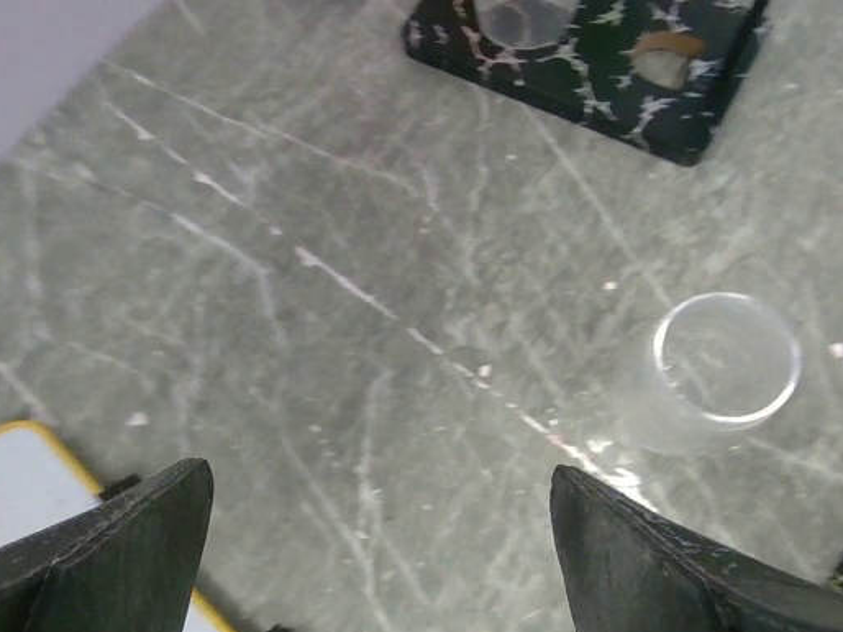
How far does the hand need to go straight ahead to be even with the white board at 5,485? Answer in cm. About 14.6 cm.
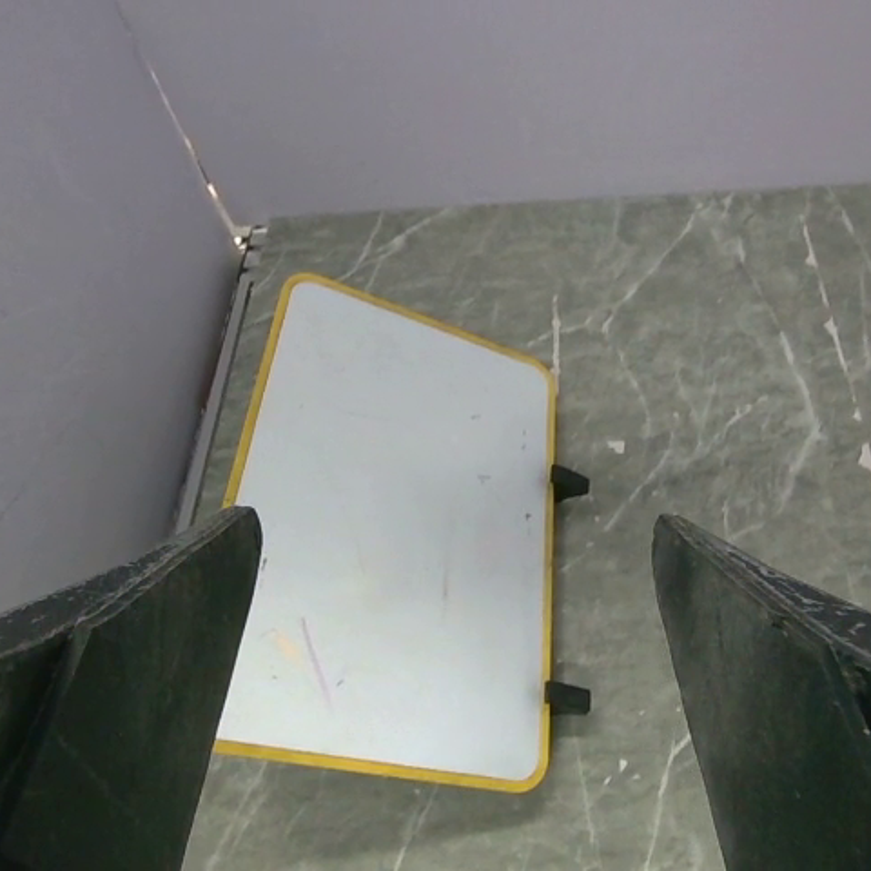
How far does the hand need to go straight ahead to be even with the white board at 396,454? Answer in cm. About 20.2 cm.
